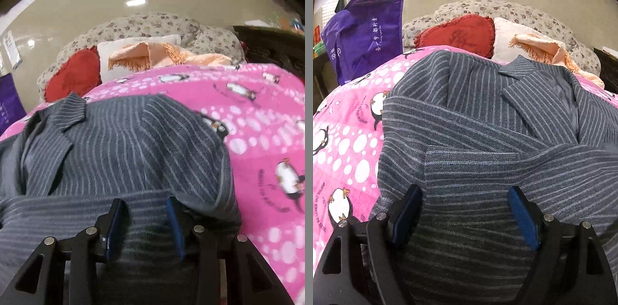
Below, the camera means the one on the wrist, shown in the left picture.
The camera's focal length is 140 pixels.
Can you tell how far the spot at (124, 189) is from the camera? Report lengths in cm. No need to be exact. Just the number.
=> 11
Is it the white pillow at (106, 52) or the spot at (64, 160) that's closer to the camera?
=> spot at (64, 160)
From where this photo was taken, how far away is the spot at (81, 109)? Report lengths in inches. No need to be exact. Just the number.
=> 7
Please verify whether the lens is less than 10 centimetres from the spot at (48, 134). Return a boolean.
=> False
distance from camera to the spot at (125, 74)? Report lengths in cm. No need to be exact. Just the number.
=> 54
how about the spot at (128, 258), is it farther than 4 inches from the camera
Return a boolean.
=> False
